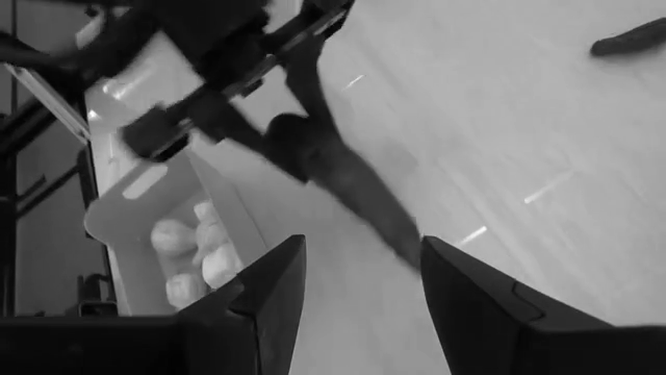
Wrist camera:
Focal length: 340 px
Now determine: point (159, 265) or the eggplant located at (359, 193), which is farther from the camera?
point (159, 265)
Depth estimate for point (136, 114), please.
around 20.5 inches
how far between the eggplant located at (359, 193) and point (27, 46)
around 24.7 inches
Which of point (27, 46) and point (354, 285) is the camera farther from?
point (27, 46)
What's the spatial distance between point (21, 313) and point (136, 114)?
around 78.8 inches
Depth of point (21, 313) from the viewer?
around 70.0 inches
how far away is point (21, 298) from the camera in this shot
around 71.6 inches
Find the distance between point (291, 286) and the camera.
around 3.3 inches
